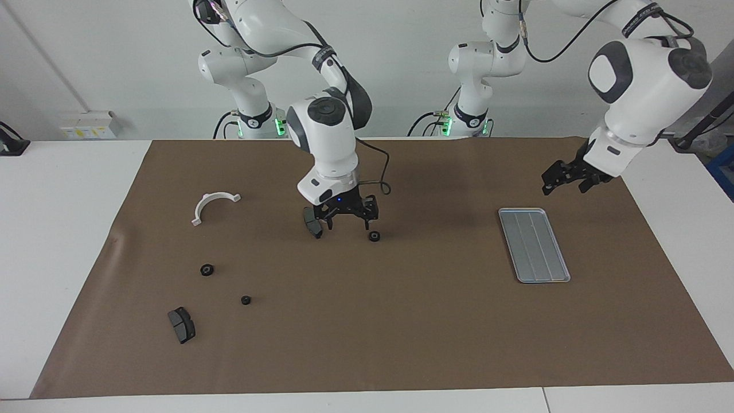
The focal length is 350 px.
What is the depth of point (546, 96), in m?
1.915
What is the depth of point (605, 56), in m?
0.599
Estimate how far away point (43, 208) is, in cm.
104.2
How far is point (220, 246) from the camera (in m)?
0.982
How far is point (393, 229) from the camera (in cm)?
102.4
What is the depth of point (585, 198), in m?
1.106
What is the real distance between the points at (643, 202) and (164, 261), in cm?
143.1
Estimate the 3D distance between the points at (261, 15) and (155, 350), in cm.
77.6
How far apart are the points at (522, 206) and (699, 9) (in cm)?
141.3
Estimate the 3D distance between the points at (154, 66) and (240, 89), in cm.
82.7
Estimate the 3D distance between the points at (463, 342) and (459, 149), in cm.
65.0
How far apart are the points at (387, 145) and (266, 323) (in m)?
0.699
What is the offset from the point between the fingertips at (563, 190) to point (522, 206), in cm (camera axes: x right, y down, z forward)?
2.5, 3.6, 27.1
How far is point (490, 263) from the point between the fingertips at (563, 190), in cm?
27.5
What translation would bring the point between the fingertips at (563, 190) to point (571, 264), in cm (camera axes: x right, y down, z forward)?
11.1, 19.7, 16.2
